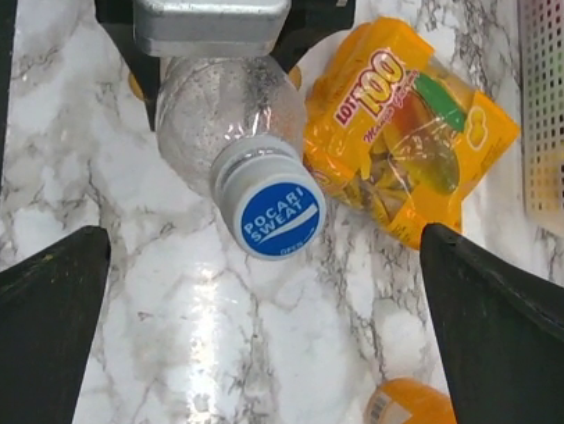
Which is closer to the end-of-arm tool, the bottle @ (229, 114) or the snack pouch @ (402, 139)? the bottle
Is the white cap @ (272, 206) less than 3.1 centimeters away from the gripper tips or not? yep
